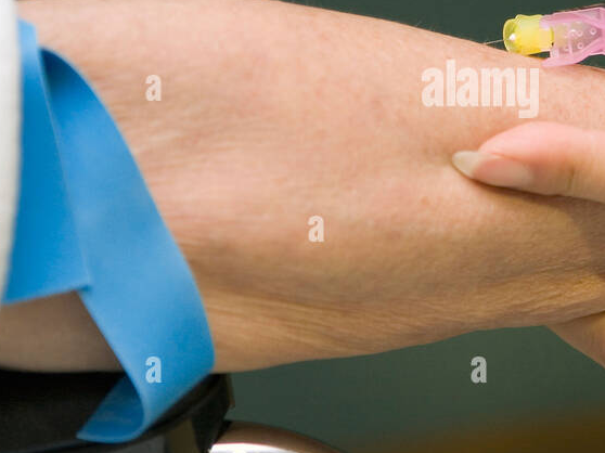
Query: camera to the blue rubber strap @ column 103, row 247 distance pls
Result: The depth is 35.0 cm.
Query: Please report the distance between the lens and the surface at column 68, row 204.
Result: 34.4 cm, roughly.
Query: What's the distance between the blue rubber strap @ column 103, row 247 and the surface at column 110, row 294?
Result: It comes to 1.1 cm.
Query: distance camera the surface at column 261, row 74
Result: 38.4 cm or so.
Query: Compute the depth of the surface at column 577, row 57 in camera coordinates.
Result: Maybe 42.3 cm.
